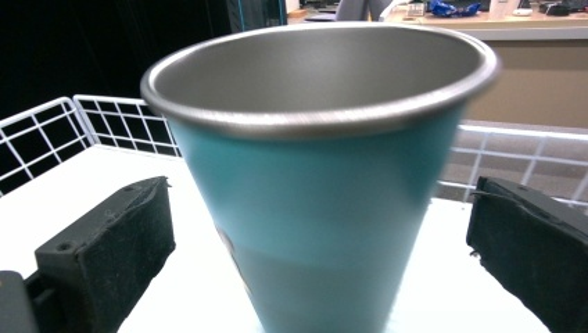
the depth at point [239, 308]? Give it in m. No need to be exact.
0.14 meters.

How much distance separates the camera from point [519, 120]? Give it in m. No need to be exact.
1.33 meters.

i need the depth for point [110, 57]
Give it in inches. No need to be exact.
48 inches.

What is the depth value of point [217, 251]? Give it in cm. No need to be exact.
17 centimeters.

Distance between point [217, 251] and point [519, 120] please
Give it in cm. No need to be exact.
158 centimeters.

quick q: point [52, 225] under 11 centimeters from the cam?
No.

